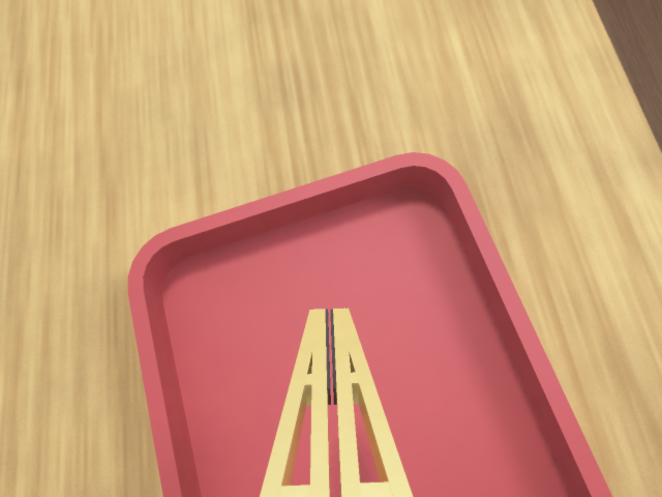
Q: The tray @ (409,320) is how far from the surface at (29,372) (cm)?
A: 17.1 centimetres
Q: Estimate how far from the lens the tray @ (409,320) is. (in cm)
A: 21.5 centimetres
Q: What distance separates the surface at (260,54) from the camera (cm)?
A: 27.4 centimetres
Q: I need to know which of the surface at (501,308) and the surface at (210,33) is farther from the camera.
A: The surface at (210,33)
Q: Please estimate how far the surface at (210,33) lies from the surface at (641,307). (in cm)
A: 25.7 centimetres
